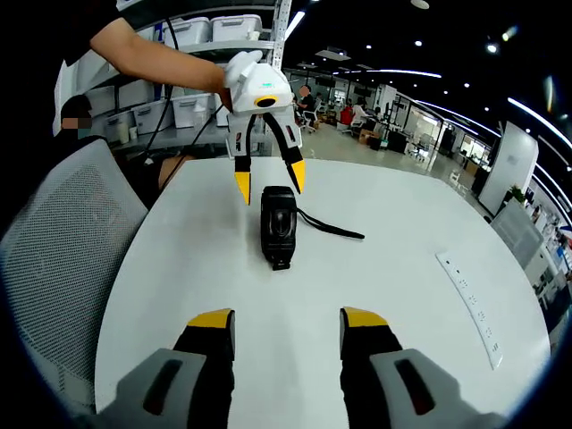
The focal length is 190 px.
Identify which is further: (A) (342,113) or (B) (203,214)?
(A) (342,113)

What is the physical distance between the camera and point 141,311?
0.529 ft

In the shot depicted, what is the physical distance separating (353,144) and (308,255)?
4.406 metres

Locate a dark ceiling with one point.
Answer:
[447, 54]

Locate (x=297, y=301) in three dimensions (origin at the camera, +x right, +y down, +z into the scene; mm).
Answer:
(10, 98, 214)

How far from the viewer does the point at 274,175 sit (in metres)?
0.473

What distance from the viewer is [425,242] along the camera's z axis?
1.078 ft

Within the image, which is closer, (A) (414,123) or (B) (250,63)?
(B) (250,63)

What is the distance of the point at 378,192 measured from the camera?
1.560 ft

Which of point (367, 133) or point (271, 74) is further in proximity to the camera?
point (367, 133)

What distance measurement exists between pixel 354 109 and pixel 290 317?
5371 millimetres

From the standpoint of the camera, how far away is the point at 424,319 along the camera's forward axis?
0.192m

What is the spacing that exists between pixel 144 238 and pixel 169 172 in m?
0.657

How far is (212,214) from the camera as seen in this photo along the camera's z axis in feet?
1.068

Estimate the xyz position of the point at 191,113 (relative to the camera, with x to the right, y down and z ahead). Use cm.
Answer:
(-63.6, -69.8, 97.3)

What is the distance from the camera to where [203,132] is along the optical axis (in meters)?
0.940

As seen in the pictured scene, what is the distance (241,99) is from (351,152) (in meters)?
3.657

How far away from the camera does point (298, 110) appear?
12.467 ft
